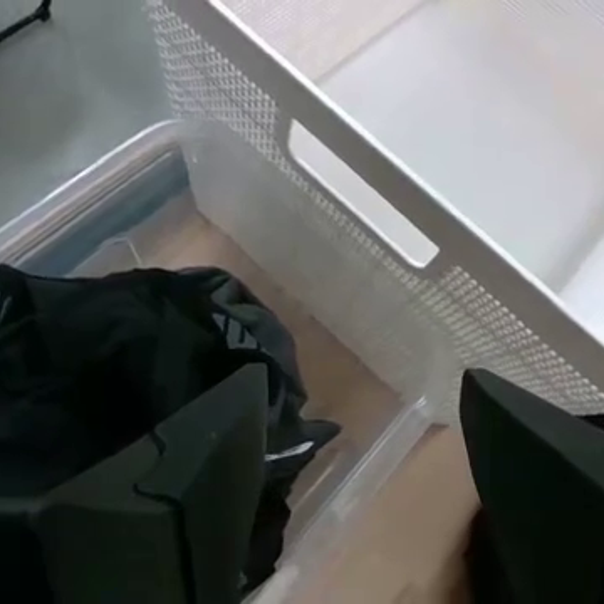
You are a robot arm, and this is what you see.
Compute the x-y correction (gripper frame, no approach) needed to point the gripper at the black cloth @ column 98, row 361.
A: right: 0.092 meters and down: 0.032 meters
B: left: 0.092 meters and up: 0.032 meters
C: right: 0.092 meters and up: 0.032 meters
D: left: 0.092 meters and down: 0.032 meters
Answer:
D
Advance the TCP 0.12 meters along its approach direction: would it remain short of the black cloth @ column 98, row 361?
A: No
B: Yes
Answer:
A
